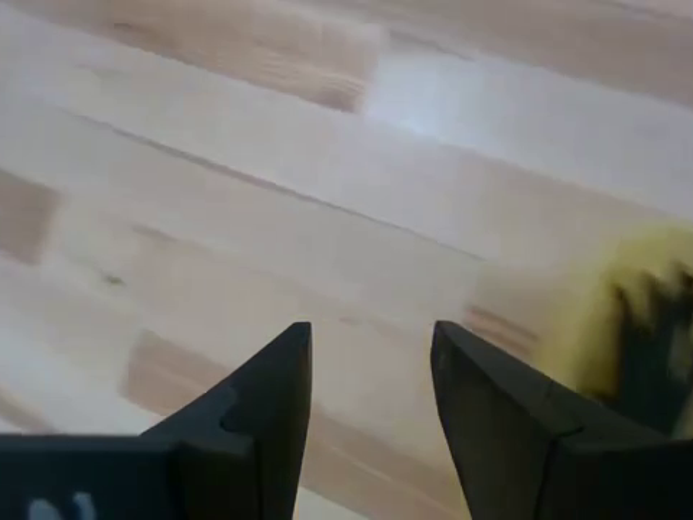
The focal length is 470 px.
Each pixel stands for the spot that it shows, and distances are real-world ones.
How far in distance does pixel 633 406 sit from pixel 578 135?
0.394 feet

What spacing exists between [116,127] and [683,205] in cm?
27.9

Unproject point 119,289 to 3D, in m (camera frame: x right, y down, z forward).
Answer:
(-0.125, 0.016, 0.249)

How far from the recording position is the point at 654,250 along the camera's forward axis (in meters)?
0.204

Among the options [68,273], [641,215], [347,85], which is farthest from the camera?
[68,273]

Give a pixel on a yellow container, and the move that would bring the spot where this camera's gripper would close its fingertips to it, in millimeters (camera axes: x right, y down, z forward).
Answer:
(611, 340), offset (110, 16, 97)

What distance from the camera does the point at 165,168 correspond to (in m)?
0.245

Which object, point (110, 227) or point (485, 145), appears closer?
point (485, 145)

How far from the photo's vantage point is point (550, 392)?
71 millimetres

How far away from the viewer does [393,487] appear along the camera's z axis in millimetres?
222

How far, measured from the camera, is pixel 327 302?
22.9 centimetres

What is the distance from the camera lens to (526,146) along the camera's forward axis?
0.702ft

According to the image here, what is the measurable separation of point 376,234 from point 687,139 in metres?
0.138

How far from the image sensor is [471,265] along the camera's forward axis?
0.217 metres

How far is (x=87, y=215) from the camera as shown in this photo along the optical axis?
0.253 meters

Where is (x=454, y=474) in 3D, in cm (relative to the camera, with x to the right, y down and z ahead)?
(5.0, 10.0, 21.7)

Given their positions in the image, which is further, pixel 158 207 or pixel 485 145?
pixel 158 207
